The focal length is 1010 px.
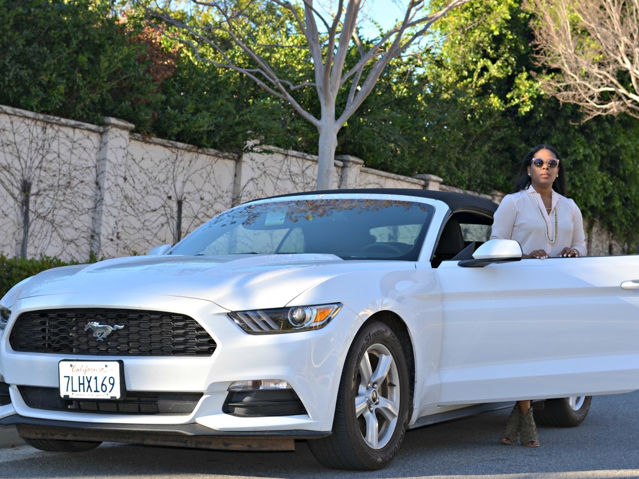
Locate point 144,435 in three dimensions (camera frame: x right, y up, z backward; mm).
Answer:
(-817, -916, -4705)

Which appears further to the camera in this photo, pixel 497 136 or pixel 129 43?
pixel 497 136

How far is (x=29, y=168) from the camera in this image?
1310 cm

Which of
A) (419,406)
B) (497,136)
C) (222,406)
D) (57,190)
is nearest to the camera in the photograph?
(222,406)

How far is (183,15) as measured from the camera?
18477mm

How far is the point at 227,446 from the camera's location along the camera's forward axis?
4.66 metres

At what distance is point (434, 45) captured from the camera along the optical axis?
17.6 m

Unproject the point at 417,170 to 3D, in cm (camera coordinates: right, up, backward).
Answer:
(219, 156, -2255)

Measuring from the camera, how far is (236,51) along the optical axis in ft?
62.6

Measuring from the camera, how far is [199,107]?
52.2 ft

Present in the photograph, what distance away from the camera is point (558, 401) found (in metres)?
7.00

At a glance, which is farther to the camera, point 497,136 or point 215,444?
point 497,136

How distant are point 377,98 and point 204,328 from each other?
53.0 ft

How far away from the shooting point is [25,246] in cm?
1306

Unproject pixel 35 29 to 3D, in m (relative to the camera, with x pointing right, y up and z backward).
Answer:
(-3.92, 2.88, -13.90)

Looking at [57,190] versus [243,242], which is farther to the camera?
[57,190]

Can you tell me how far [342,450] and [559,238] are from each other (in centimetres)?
245

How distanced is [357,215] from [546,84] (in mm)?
18094

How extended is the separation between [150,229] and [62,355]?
34.2 feet

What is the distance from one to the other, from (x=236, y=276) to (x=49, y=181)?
30.0 ft

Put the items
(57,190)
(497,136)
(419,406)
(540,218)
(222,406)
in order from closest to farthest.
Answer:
(222,406) → (419,406) → (540,218) → (57,190) → (497,136)

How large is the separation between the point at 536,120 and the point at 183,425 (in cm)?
2222

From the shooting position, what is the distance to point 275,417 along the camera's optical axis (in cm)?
464
